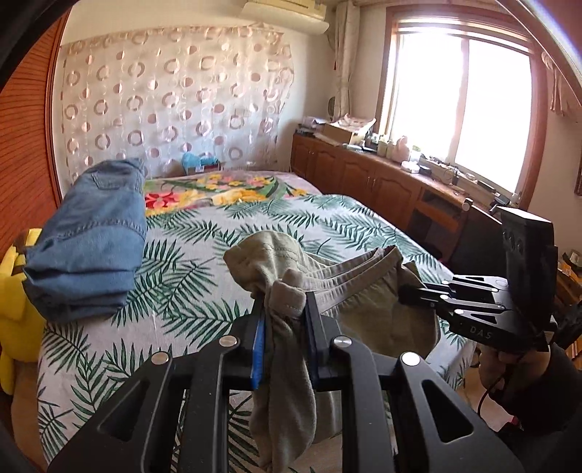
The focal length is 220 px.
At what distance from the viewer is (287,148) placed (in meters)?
2.220

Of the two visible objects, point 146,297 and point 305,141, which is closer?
point 146,297

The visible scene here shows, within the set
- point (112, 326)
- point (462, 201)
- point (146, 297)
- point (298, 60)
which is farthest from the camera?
point (298, 60)

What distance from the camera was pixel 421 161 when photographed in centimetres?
143.5

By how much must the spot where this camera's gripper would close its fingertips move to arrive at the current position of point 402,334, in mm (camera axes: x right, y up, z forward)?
(94, -37, 22)

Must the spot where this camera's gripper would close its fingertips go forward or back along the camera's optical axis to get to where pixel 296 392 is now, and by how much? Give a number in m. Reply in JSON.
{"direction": "back", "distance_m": 0.041}

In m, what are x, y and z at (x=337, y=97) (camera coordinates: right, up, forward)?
(0.522, 1.481, 1.877)

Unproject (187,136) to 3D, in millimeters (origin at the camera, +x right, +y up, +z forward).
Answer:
(-861, 958, 1689)

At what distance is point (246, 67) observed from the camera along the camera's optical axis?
154.7cm

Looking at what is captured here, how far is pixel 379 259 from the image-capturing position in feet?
0.635

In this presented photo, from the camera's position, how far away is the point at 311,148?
2.004 meters

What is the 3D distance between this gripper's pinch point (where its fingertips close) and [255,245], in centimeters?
3.9

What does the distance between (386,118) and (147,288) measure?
222.2 centimetres

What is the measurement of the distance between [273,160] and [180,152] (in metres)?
0.938

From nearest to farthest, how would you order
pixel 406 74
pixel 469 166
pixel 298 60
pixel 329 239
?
pixel 329 239 → pixel 469 166 → pixel 406 74 → pixel 298 60

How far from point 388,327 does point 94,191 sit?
39.4 cm

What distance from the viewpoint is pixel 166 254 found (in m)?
0.308

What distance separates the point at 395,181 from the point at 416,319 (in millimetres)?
1462

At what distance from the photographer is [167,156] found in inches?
66.48

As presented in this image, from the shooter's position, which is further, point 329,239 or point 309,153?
point 309,153

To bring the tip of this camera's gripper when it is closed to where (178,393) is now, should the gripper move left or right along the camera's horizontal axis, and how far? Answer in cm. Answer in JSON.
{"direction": "left", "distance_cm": 3.7}

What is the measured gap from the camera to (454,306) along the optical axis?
0.461 ft

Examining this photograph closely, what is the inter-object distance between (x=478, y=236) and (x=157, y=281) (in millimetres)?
908

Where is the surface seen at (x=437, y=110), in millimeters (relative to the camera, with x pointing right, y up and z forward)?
(1286, 1131, 1321)

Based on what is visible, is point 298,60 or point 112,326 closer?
point 112,326

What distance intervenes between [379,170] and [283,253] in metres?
1.591

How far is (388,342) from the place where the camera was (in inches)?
5.93
